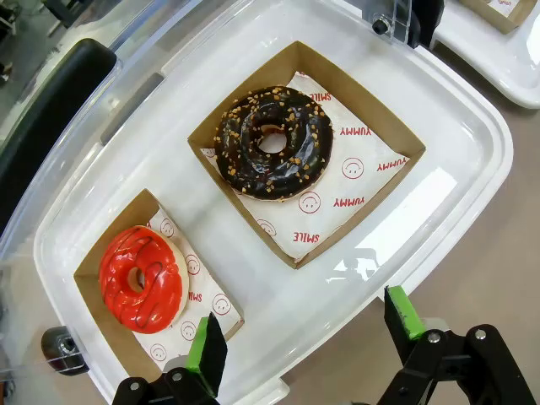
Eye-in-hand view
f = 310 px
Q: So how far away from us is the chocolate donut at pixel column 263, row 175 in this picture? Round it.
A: 22 centimeters.
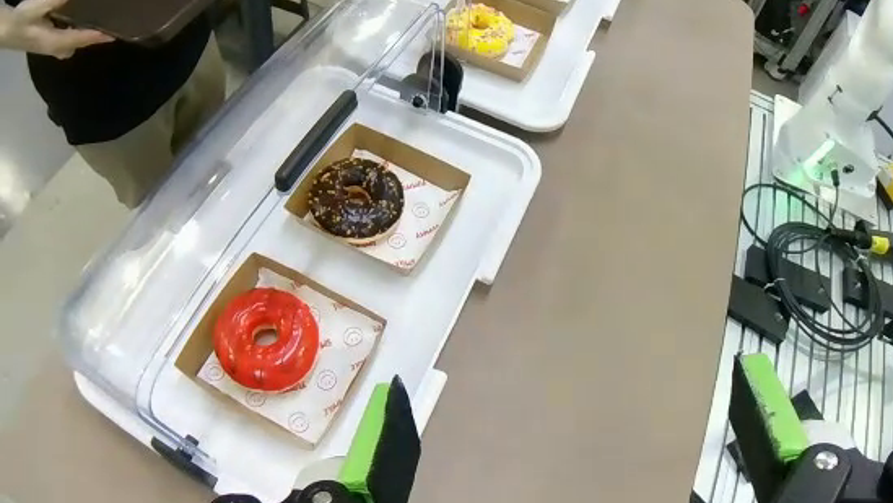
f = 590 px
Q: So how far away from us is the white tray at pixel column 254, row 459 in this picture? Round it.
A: 41 centimeters.
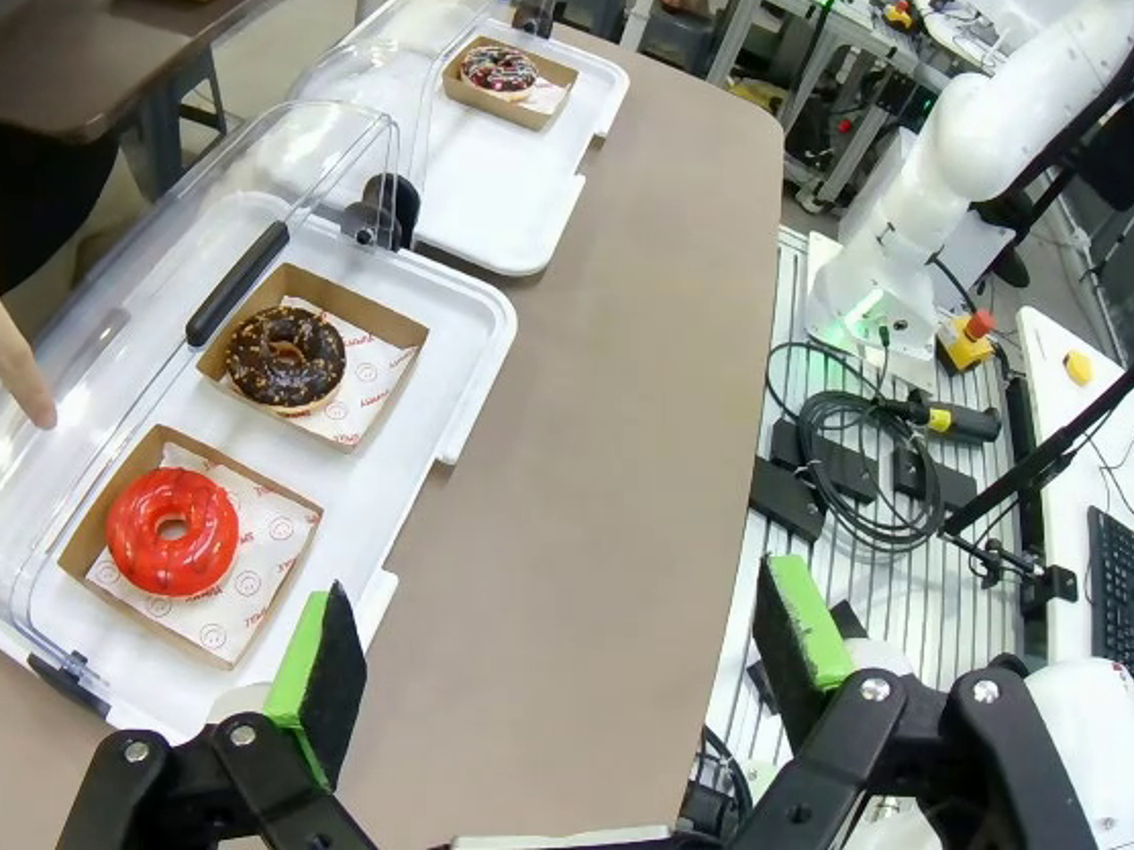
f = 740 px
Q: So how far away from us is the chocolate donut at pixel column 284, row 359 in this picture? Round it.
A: 56 centimeters.
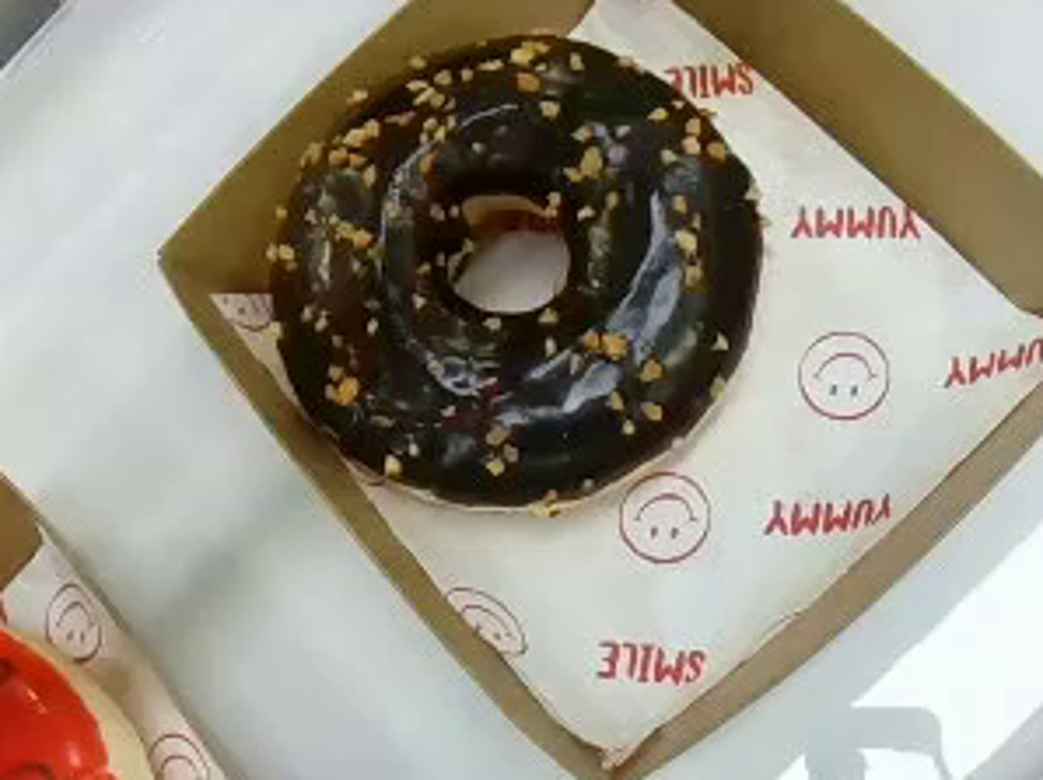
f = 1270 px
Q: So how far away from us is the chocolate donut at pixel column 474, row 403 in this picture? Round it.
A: 23 centimeters.
